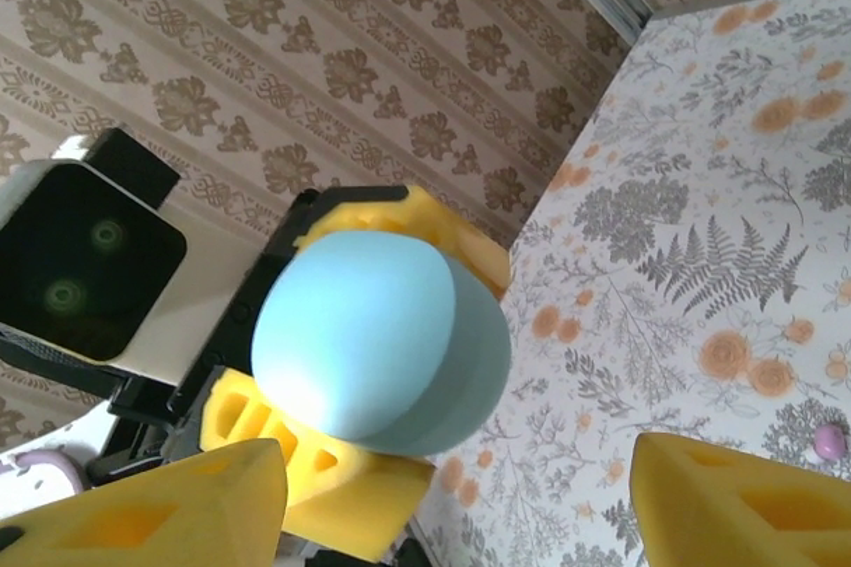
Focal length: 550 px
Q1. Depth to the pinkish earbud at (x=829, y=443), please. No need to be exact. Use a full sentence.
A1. The range from the camera to the pinkish earbud at (x=829, y=443) is 13 inches.

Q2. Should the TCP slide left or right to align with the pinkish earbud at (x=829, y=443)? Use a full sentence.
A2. From the hand's current position, the pinkish earbud at (x=829, y=443) is to the right.

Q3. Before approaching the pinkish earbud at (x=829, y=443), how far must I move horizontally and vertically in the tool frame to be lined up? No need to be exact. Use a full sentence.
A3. The alignment correction needed for the pinkish earbud at (x=829, y=443) in the gripper's own frame is 9 inches right and 7 inches down.

